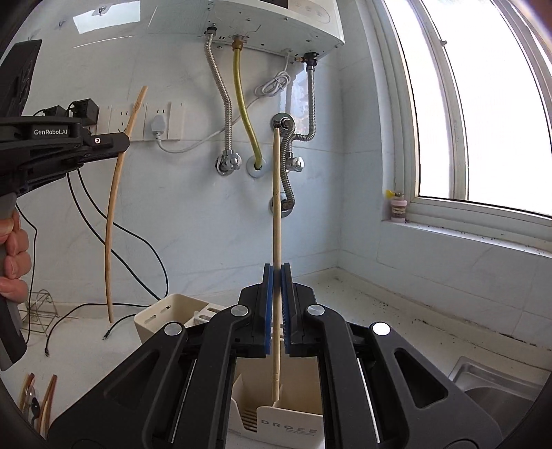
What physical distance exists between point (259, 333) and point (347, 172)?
1.994 ft

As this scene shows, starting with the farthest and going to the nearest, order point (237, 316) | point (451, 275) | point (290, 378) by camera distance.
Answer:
point (451, 275) > point (290, 378) > point (237, 316)

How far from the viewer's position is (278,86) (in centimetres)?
44.2

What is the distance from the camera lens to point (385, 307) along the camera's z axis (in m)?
0.461

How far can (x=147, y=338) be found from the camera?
159mm

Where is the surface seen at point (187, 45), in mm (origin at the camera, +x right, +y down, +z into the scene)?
(-212, -423, 357)

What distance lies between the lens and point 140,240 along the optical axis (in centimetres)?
39.6

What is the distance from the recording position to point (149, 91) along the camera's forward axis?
0.346 meters

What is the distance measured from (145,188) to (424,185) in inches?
27.25

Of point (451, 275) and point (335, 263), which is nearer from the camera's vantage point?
point (451, 275)

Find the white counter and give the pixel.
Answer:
(79, 345)

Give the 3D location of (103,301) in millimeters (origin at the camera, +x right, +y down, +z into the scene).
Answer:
(-413, 201, 358)

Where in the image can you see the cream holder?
[288,420]

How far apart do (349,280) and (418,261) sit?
243mm

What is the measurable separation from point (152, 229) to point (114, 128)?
0.241 m

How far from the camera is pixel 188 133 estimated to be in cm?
40.8

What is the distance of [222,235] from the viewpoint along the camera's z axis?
1.583 feet

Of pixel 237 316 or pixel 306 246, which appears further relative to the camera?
pixel 306 246

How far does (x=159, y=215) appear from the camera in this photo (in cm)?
40.9
